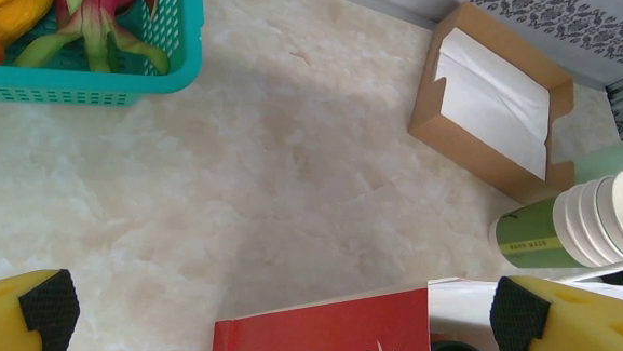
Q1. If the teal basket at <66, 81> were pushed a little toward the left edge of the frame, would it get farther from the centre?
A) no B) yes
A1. B

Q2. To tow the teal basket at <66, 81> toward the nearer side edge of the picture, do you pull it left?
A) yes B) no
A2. A

